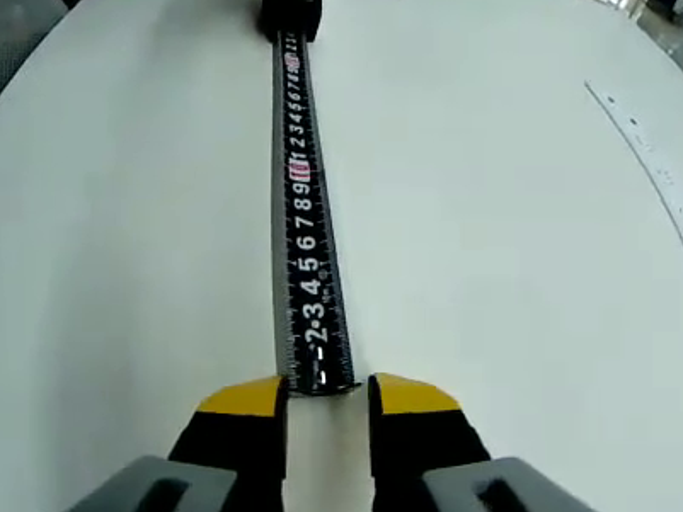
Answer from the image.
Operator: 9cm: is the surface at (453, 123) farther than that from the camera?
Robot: Yes.
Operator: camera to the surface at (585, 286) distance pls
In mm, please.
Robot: 174
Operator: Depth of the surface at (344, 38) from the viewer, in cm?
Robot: 25.2
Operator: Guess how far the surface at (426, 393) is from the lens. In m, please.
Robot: 0.094
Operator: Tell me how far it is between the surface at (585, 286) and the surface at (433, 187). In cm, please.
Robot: 10.8
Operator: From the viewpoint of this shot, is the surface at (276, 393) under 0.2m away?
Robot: Yes.
